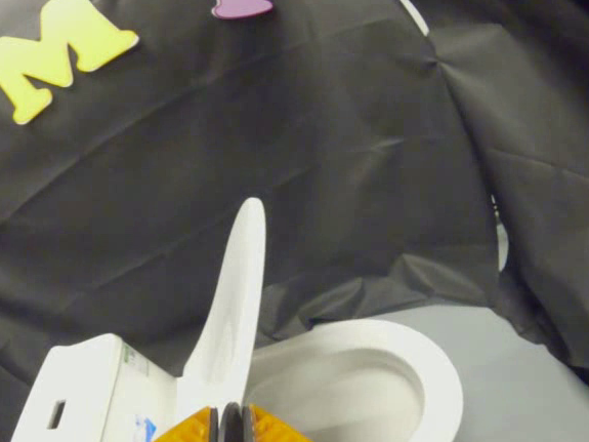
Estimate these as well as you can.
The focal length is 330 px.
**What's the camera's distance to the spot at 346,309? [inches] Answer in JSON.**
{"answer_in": 46.4}

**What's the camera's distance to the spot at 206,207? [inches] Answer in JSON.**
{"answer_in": 36.6}

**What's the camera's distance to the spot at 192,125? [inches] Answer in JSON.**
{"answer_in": 31.9}

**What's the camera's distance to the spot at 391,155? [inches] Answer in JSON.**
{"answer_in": 36.7}

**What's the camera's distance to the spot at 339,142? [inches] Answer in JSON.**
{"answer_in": 36.8}

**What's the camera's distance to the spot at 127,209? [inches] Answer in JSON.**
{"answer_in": 33.9}

